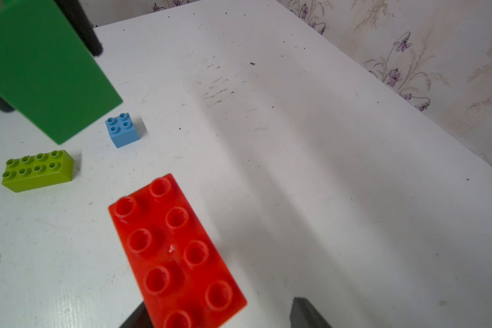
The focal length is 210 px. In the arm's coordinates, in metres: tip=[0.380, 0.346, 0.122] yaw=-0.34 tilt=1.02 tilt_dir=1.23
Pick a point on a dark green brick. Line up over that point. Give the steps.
Dark green brick: pixel (30, 68)
Spot straight below the gripper: (222, 310)
Gap right in the picture: about -0.063 m
Gap up in the picture: about 0.058 m
Picture right, in the arm's axes = (cos(yaw), sin(yaw)) = (cos(-0.34), sin(-0.34)) = (0.943, -0.333)
Picture up, in the arm's axes = (-sin(yaw), cos(yaw)) = (0.333, 0.943)
Move = gap right * picture right + gap up * picture up = -0.063 * (0.943, -0.333) + 0.058 * (0.333, 0.943) = (-0.040, 0.076) m
New position = tip + move = (0.380, 0.346) + (-0.040, 0.076) = (0.340, 0.422) m
Distance to move = sqrt((-0.040)^2 + 0.076^2) = 0.086 m
Already lined up (within 0.02 m)? 0.086 >= 0.02, so no
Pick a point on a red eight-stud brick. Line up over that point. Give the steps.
Red eight-stud brick: pixel (175, 257)
Spot straight below the gripper: (222, 310)
Gap right in the picture: about -0.019 m
Gap up in the picture: about 0.015 m
Picture right, in the arm's axes = (cos(yaw), sin(yaw)) = (cos(-0.34), sin(-0.34)) = (0.943, -0.333)
Picture up, in the arm's axes = (-sin(yaw), cos(yaw)) = (0.333, 0.943)
Move = gap right * picture right + gap up * picture up = -0.019 * (0.943, -0.333) + 0.015 * (0.333, 0.943) = (-0.013, 0.020) m
New position = tip + move = (0.380, 0.346) + (-0.013, 0.020) = (0.367, 0.366) m
Distance to move = sqrt((-0.013)^2 + 0.020^2) = 0.024 m
Already lined up (within 0.02 m)? 0.024 >= 0.02, so no
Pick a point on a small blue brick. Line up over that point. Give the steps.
Small blue brick: pixel (122, 129)
Spot straight below the gripper: (222, 310)
Gap right in the picture: about -0.129 m
Gap up in the picture: about 0.195 m
Picture right, in the arm's axes = (cos(yaw), sin(yaw)) = (cos(-0.34), sin(-0.34)) = (0.943, -0.333)
Picture up, in the arm's axes = (-sin(yaw), cos(yaw)) = (0.333, 0.943)
Move = gap right * picture right + gap up * picture up = -0.129 * (0.943, -0.333) + 0.195 * (0.333, 0.943) = (-0.057, 0.227) m
New position = tip + move = (0.380, 0.346) + (-0.057, 0.227) = (0.323, 0.573) m
Distance to move = sqrt((-0.057)^2 + 0.227^2) = 0.234 m
Already lined up (within 0.02 m)? 0.234 >= 0.02, so no
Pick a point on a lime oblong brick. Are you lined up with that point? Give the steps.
Lime oblong brick: pixel (37, 170)
Spot straight below the gripper: (222, 310)
Gap right in the picture: about -0.209 m
Gap up in the picture: about 0.132 m
Picture right, in the arm's axes = (cos(yaw), sin(yaw)) = (cos(-0.34), sin(-0.34)) = (0.943, -0.333)
Picture up, in the arm's axes = (-sin(yaw), cos(yaw)) = (0.333, 0.943)
Move = gap right * picture right + gap up * picture up = -0.209 * (0.943, -0.333) + 0.132 * (0.333, 0.943) = (-0.153, 0.194) m
New position = tip + move = (0.380, 0.346) + (-0.153, 0.194) = (0.227, 0.540) m
Distance to move = sqrt((-0.153)^2 + 0.194^2) = 0.247 m
Lined up (within 0.02 m)? 0.247 >= 0.02, so no
